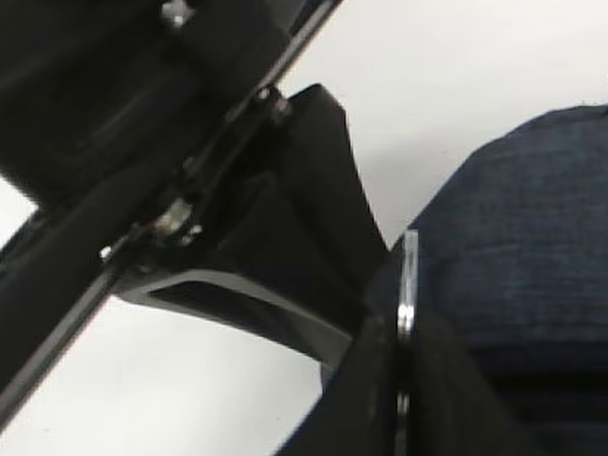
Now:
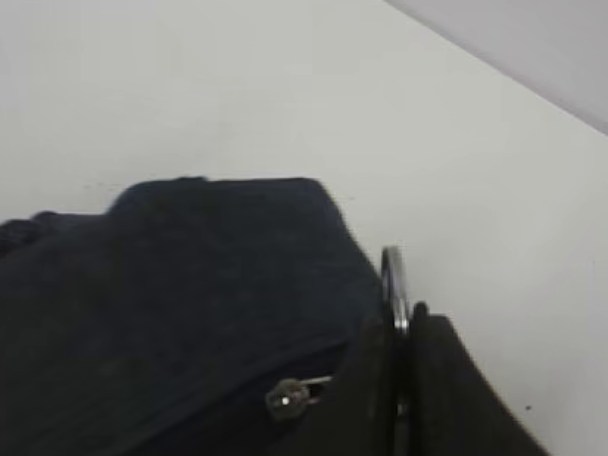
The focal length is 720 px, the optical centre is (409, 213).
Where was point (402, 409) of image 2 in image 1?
on the gripper
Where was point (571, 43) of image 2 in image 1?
out of view
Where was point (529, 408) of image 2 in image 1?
out of view
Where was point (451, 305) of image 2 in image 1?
out of view
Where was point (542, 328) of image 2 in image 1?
out of view
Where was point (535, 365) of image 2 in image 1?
out of view
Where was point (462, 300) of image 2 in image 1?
out of view
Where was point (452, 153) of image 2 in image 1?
out of view
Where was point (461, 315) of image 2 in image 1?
out of view
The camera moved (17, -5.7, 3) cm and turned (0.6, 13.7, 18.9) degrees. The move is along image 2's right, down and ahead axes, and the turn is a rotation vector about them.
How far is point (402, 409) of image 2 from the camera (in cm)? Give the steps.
Same point in image 1: it moves with the camera, so can't triangulate
Estimated depth: about 10.5 cm
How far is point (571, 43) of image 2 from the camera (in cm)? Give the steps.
Same point in image 1: out of view, so can't triangulate
Estimated depth: about 47.4 cm
